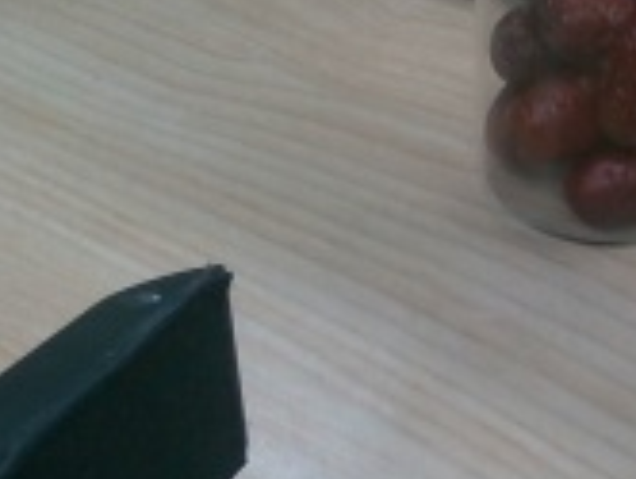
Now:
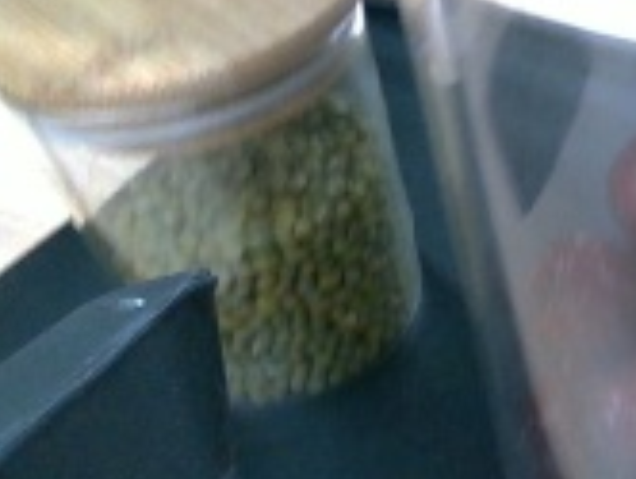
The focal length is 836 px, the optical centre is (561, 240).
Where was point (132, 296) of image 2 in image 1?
on the gripper
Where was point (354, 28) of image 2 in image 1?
out of view
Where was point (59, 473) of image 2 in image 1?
on the gripper
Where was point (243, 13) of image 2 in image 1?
out of view
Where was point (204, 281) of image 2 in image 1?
on the gripper
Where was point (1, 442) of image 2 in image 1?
on the gripper
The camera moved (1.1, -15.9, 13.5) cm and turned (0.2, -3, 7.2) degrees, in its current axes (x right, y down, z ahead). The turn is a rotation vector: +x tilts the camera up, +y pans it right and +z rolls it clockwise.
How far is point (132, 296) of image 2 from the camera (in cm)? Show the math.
Same point in image 1: it moves with the camera, so can't triangulate
Estimated depth ≈ 7.9 cm
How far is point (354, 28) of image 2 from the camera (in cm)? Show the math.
Same point in image 1: out of view, so can't triangulate
Estimated depth ≈ 14.8 cm
